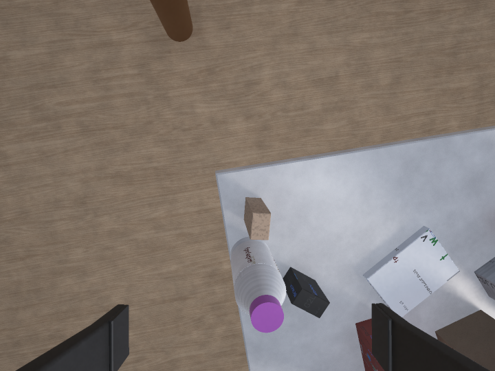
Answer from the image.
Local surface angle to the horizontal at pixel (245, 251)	90 degrees
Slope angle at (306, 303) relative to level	0 degrees
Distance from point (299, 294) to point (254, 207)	4.6 inches
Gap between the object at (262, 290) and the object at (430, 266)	5.3 inches
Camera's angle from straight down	12 degrees
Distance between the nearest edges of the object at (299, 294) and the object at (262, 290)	1.2 inches
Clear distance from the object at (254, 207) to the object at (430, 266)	6.6 inches
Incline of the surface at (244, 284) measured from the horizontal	64 degrees
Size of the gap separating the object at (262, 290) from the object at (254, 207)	0.9 inches
